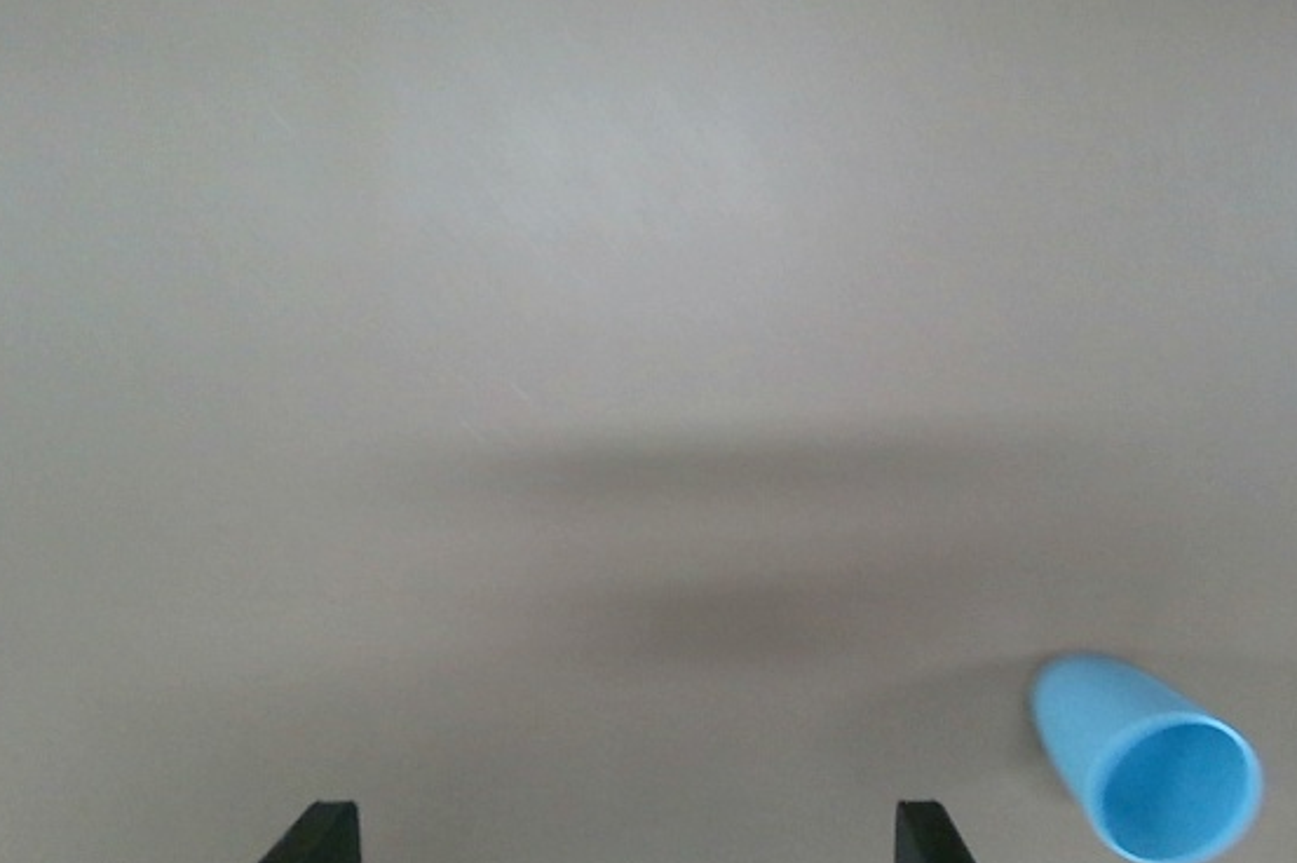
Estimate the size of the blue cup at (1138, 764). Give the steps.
True size: about 12.3 cm
Edge pixels: (1032, 691), (1242, 836)
Apparent size = sqrt((1242 - 1032)^2 + (836 - 691)^2) = 255 px
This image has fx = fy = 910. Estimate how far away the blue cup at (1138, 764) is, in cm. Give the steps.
Distance from the camera = focal length * true size / apparent size = 910 * 12.3 / 255 = 43.9 cm
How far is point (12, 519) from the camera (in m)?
0.482
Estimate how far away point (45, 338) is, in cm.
46.1
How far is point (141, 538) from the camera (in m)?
0.487
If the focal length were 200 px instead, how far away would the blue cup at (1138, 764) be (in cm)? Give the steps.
Distance from the camera = focal length * true size / apparent size = 200 * 12.3 / 255 = 9.6 cm
